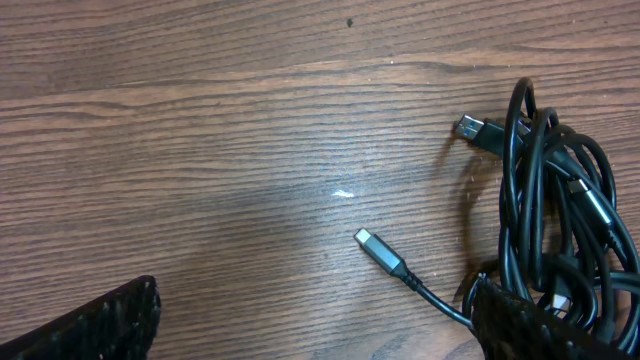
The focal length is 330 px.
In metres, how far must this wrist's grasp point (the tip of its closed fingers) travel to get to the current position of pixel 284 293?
0.087

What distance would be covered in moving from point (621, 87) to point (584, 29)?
1.84 inches

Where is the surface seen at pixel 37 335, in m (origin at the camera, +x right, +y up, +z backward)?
(-0.053, -0.029, -0.060)

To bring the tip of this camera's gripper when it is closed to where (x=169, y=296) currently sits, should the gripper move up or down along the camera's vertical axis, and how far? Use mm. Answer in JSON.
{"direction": "down", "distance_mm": 28}

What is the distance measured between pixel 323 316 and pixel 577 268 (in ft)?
0.435

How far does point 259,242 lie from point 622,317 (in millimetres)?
216

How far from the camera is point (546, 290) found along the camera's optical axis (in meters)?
0.163

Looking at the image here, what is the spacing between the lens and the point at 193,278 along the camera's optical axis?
6.82 inches

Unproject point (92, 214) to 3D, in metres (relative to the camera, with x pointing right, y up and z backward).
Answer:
(-0.124, -0.018, -0.175)

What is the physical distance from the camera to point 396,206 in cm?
18.9

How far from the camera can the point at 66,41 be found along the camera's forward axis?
0.190m

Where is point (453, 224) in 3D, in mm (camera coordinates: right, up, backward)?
(78, -26, -191)

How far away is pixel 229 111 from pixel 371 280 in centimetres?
12.7

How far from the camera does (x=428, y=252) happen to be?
0.186 m

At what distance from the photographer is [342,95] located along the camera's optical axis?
199 mm

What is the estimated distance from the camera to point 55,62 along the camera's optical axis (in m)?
0.187

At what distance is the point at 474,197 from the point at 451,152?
0.030 meters

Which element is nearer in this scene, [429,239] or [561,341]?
[561,341]

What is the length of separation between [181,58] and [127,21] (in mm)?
41

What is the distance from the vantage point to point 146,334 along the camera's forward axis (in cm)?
8.9

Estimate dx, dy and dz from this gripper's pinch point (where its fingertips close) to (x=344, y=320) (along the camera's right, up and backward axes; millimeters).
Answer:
(14, -42, -81)

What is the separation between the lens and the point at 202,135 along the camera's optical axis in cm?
18.7

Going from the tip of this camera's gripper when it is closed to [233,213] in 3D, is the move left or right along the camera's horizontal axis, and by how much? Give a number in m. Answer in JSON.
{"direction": "left", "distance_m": 0.048}

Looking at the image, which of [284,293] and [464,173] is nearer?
[284,293]
